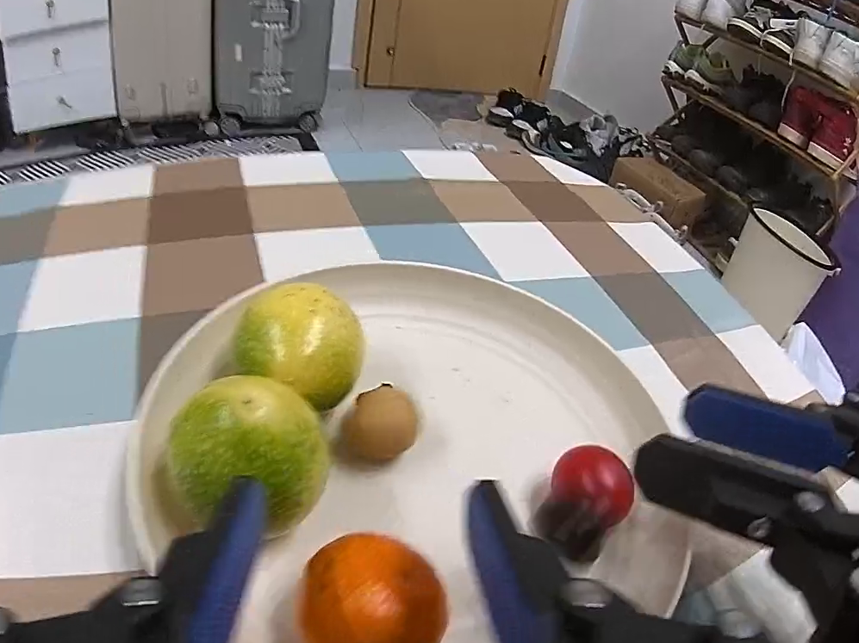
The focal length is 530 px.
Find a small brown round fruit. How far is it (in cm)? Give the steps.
Pixel: (381, 421)
Edges: (362, 459), (401, 391)
Apparent size = sqrt((401 - 362)^2 + (459 - 391)^2) = 78 px
Actual size ≈ 2.7 cm
Depth = focal length * actual size / apparent size = 530 * 2.7 / 78 = 18.3 cm
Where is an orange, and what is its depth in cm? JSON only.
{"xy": [371, 603], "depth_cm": 11.6}
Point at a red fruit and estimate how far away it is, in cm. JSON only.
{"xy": [592, 475], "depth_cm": 16.2}
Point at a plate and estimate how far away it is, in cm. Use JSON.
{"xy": [506, 378], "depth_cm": 22.7}
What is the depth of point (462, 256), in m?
0.303
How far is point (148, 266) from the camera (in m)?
0.266
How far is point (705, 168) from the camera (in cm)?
118.6
